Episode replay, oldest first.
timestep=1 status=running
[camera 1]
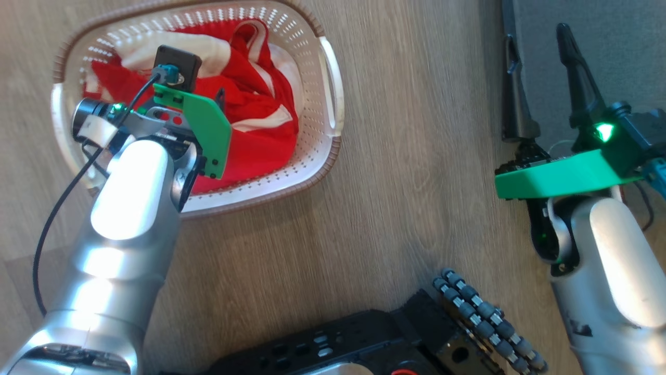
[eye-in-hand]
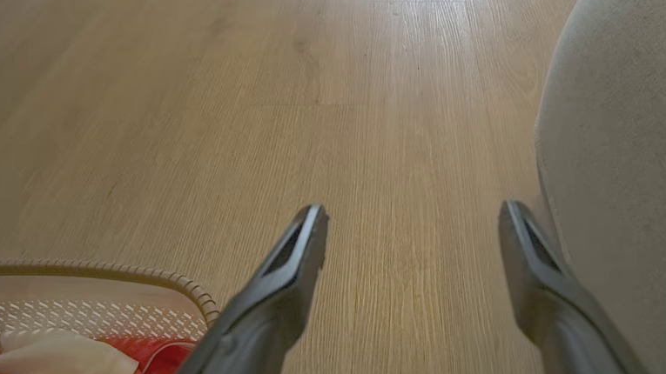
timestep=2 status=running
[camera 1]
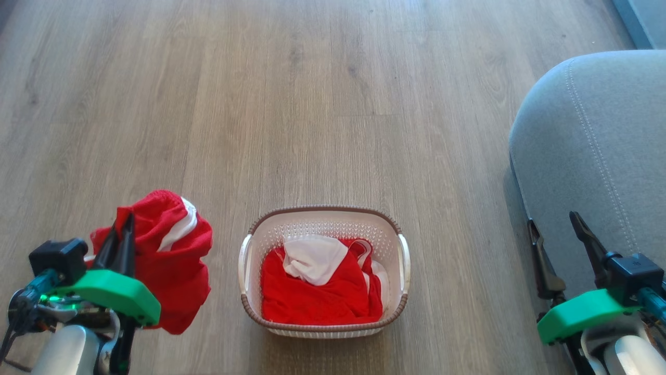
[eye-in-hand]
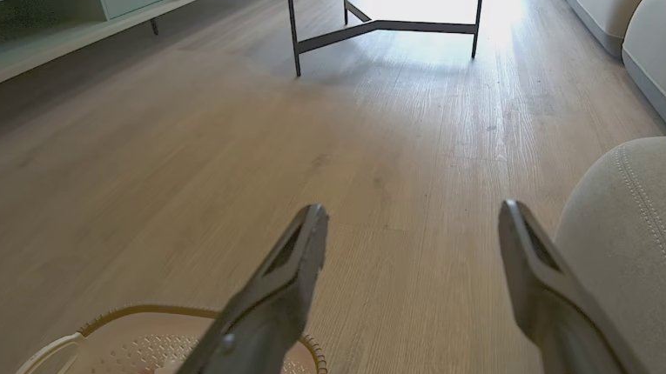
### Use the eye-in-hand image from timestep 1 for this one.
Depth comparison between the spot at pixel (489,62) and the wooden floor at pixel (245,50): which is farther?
wooden floor at pixel (245,50)

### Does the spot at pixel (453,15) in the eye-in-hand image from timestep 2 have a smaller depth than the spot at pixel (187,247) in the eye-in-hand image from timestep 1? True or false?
False.

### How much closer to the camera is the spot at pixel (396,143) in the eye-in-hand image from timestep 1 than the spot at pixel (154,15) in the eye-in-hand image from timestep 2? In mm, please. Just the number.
1087

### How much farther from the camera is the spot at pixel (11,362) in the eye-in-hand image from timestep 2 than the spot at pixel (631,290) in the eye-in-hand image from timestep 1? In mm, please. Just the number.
486

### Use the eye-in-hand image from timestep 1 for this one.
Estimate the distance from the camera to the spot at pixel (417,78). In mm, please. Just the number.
663

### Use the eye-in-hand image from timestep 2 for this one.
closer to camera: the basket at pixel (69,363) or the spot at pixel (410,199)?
basket at pixel (69,363)

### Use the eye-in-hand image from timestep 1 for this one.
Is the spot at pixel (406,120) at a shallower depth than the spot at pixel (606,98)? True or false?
False.

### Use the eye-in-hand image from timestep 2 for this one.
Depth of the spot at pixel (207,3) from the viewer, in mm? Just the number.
2442

